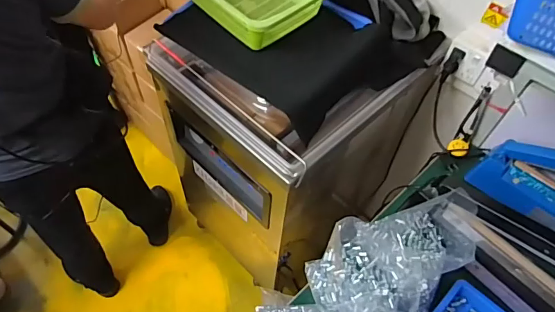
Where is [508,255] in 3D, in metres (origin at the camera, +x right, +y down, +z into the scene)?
(0.400, 0.178, 0.774)

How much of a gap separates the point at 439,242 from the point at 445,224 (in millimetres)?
36

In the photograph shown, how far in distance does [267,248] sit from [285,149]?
40.8 cm

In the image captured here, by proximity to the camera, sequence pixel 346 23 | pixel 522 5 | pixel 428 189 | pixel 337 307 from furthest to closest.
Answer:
pixel 346 23
pixel 428 189
pixel 337 307
pixel 522 5

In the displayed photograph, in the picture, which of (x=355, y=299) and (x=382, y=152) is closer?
(x=355, y=299)

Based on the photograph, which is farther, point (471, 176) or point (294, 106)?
point (471, 176)

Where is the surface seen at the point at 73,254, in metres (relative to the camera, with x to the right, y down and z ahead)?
(-0.668, 0.321, 1.260)

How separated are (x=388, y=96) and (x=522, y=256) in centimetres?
39.4

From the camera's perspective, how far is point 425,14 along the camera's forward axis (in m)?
0.968

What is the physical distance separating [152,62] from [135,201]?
59.1cm

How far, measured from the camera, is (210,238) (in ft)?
5.197

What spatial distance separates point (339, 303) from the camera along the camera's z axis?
0.726 m

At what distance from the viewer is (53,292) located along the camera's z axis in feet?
4.706

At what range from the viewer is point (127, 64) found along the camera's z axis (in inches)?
56.61

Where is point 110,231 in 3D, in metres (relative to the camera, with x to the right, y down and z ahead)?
(-0.706, 0.320, 1.648)

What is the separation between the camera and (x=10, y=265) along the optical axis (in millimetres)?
1485

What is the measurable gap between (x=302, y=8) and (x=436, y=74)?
374 millimetres

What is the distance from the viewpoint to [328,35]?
0.913 metres

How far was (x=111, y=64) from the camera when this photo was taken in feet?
5.113

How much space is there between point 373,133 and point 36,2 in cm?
91.1

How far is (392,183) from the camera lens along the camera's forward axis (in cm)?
134.6

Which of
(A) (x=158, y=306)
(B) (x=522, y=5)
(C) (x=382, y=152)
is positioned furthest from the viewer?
(A) (x=158, y=306)

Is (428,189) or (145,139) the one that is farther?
(145,139)
